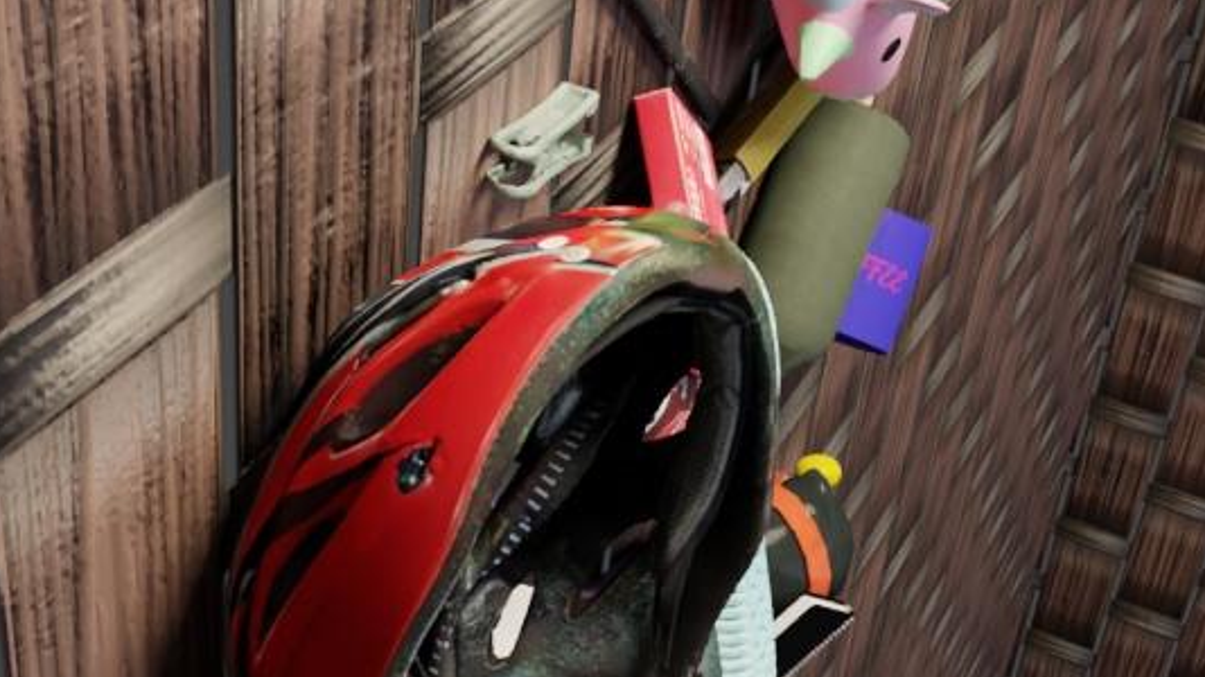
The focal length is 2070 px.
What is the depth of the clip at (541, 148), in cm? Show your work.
Endpoints: (485, 182), (600, 98)
Actual size: about 5.9 cm
Apparent size = sqrt((600 - 485)^2 + (182 - 98)^2) = 142 px
Distance = focal length * actual size / apparent size = 2070 * 5.9 / 142 = 86.0 cm
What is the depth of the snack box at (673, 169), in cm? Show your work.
Endpoints: (662, 87), (692, 219)
Actual size: about 6.5 cm
Apparent size = sqrt((692 - 662)^2 + (219 - 87)^2) = 135 px
Distance = focal length * actual size / apparent size = 2070 * 6.5 / 135 = 99.7 cm
